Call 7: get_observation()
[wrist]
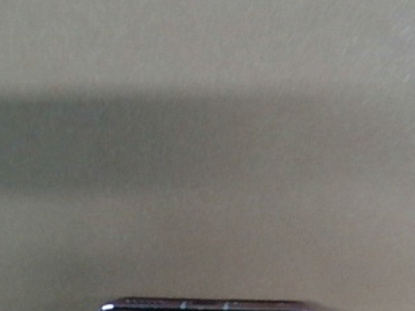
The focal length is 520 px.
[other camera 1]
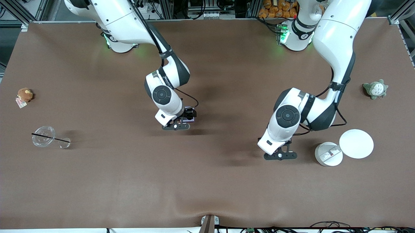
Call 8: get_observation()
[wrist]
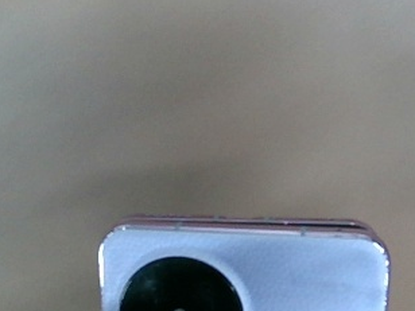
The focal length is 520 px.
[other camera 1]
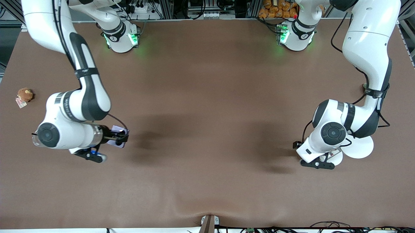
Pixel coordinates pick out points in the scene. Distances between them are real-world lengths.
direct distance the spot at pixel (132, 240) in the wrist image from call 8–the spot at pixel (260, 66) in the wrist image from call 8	159 millimeters
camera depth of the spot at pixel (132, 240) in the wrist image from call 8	130 millimeters
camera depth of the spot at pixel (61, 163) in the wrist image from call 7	164 millimeters
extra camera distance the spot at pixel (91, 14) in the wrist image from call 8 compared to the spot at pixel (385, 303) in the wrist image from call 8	152 millimeters
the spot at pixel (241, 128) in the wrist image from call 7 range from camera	151 millimeters
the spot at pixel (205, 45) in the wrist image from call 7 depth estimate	150 millimeters
